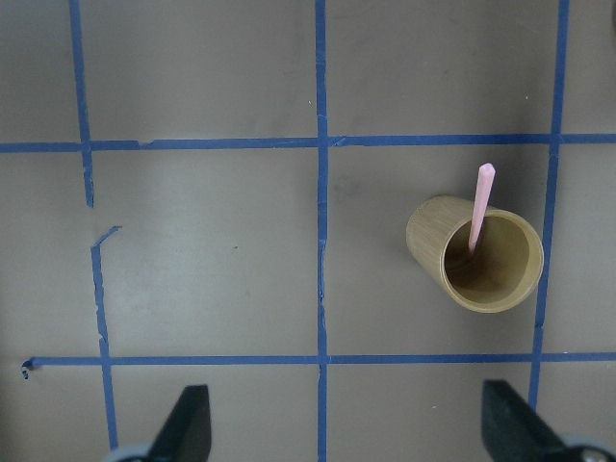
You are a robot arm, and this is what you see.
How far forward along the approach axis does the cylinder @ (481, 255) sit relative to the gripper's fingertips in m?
About 0.282 m.

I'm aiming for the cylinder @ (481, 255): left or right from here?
Right.

